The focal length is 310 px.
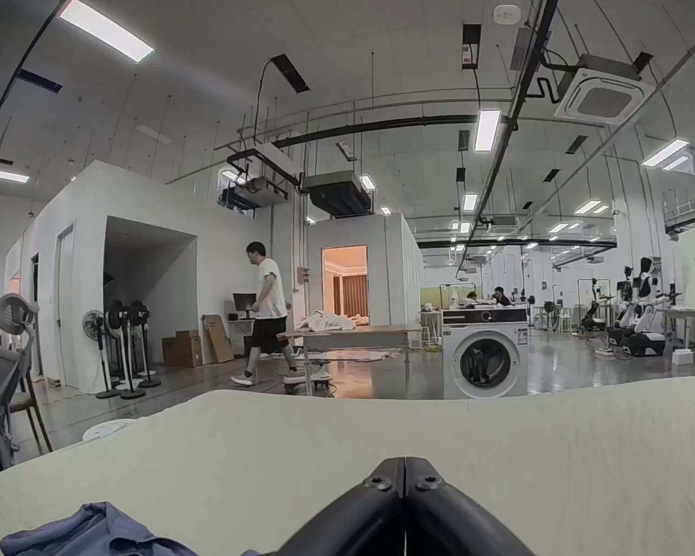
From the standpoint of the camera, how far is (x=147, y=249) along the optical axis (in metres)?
5.567

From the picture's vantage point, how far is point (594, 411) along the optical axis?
0.571 metres

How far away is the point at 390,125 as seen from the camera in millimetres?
4439

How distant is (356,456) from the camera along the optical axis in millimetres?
560

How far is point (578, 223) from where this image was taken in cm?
680.7

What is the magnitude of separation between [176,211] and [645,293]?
25.256ft

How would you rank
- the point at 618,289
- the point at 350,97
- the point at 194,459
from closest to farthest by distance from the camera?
the point at 194,459
the point at 618,289
the point at 350,97

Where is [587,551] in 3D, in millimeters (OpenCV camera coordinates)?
(270, 316, 177)

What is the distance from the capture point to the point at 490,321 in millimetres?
1818

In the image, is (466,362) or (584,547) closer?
(584,547)

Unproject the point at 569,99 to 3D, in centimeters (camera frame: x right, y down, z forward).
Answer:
(240.5, -224.0, 258.9)

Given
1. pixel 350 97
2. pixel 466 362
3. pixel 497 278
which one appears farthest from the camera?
pixel 497 278

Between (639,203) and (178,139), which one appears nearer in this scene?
(639,203)

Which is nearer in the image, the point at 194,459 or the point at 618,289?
the point at 194,459

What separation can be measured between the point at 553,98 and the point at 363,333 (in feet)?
12.894

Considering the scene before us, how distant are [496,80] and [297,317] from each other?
6.519 m

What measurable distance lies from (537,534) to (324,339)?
6.232 feet

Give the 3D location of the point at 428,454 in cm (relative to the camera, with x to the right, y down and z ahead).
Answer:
(15.4, 35.4, 53.3)

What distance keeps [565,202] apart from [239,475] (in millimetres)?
9324

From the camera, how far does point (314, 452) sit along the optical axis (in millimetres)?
587

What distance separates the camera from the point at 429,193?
342.14 inches

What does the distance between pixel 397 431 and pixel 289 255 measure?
21.239ft

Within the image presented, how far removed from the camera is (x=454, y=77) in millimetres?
4939
